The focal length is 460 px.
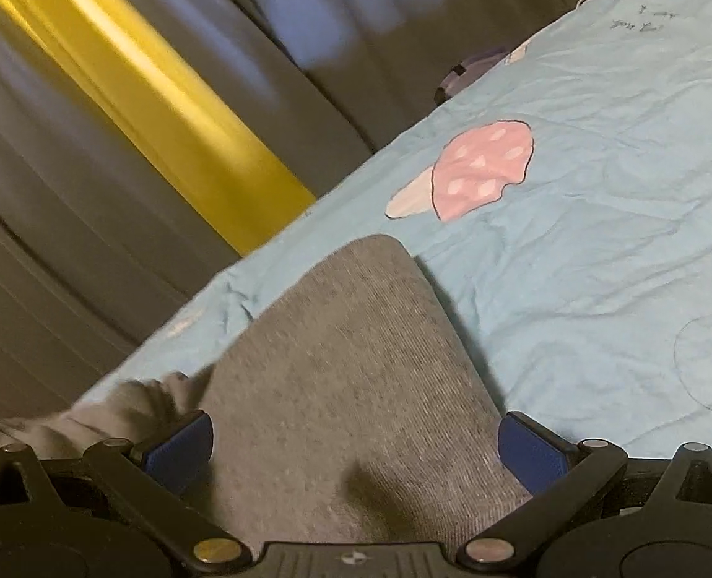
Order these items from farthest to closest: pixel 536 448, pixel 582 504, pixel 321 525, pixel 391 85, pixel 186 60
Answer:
pixel 391 85 → pixel 186 60 → pixel 321 525 → pixel 536 448 → pixel 582 504

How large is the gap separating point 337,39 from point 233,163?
0.439m

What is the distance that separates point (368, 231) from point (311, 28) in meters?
0.928

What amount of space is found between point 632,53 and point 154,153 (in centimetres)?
117.7

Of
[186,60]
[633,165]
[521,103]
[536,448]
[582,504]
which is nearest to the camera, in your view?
[582,504]

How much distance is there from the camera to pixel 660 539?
4.9 centimetres

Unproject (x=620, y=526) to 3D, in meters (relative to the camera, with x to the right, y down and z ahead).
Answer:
(0.040, 0.036, 0.055)

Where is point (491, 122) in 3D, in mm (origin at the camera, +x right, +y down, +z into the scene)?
(129, -160, 408)

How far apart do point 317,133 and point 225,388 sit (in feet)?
3.223

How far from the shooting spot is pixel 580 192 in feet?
0.870

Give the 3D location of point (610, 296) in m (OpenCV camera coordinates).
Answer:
(0.124, 0.002, 0.202)

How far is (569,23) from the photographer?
481 millimetres

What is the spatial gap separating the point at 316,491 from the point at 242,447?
0.073 meters

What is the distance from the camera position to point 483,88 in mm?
514

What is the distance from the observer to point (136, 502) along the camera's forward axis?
6.4 centimetres

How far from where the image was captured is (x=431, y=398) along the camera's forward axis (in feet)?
0.644

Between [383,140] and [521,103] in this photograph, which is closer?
[521,103]

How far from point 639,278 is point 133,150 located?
1.306 m

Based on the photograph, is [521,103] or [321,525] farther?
[521,103]

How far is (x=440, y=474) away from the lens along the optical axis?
17.1cm

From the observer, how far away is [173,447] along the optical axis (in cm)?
10.0

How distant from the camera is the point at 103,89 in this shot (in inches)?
41.67

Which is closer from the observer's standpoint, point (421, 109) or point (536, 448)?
point (536, 448)
